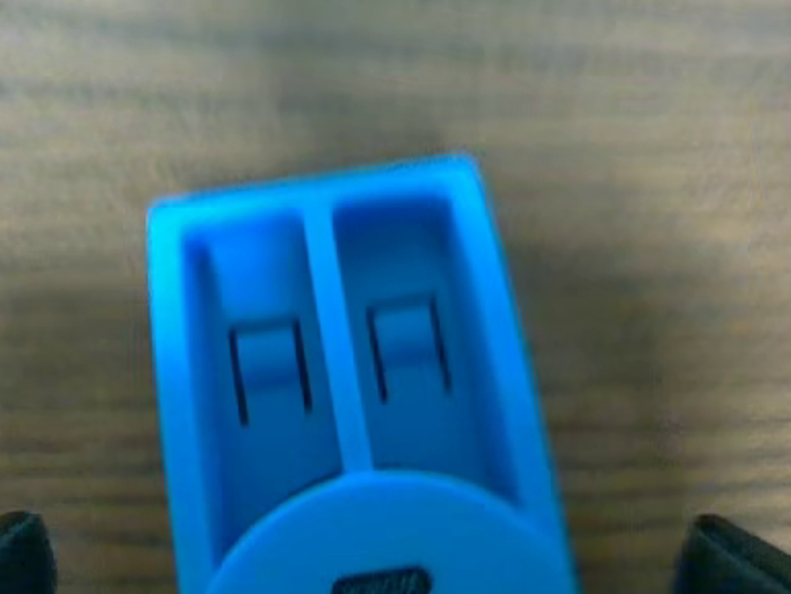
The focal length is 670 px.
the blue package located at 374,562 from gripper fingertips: 1.1 cm
